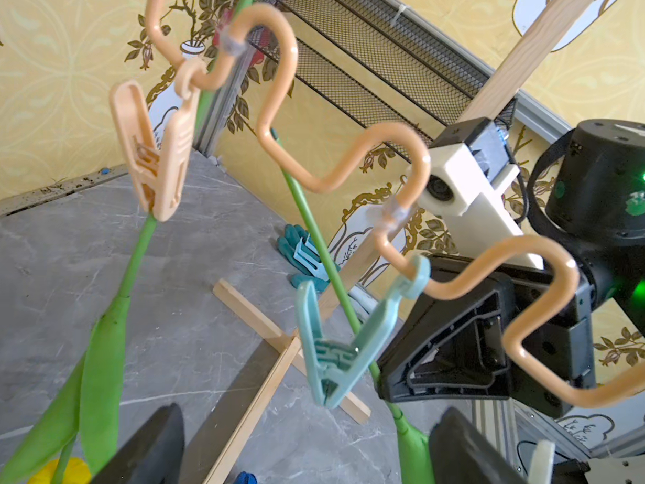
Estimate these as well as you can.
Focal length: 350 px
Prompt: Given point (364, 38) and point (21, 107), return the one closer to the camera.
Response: point (21, 107)

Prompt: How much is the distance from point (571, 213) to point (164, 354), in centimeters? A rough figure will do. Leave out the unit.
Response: 41

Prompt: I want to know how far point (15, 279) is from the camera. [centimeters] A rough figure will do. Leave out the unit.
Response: 37

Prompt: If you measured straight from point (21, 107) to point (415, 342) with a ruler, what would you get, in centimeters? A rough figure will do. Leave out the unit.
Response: 49

